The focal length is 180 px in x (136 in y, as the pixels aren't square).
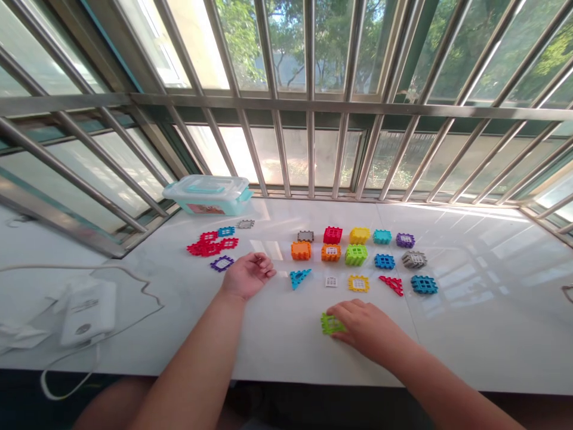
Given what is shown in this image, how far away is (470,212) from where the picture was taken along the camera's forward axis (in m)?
0.70

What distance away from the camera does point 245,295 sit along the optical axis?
44.4 centimetres

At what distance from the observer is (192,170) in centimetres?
86.3

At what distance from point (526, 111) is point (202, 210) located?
3.408 feet

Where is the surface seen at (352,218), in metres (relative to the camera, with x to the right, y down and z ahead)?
(0.309, 0.025, 0.811)

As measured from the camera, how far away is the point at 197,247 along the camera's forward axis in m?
0.62

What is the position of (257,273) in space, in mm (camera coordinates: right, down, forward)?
(-67, 196, 485)

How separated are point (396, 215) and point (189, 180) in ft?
2.90

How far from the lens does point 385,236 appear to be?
0.53 m

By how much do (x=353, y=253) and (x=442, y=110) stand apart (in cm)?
55.7

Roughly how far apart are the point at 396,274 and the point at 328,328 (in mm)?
250

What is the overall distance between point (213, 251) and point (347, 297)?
1.371 feet

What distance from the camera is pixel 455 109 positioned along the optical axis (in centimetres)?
41.3

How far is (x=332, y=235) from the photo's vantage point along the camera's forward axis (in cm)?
52.8

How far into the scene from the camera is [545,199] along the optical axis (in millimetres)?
572

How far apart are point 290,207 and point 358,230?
408 millimetres

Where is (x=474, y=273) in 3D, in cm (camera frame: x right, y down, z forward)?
(107.6, 44.4, 85.6)

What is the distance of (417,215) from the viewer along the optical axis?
2.565 ft
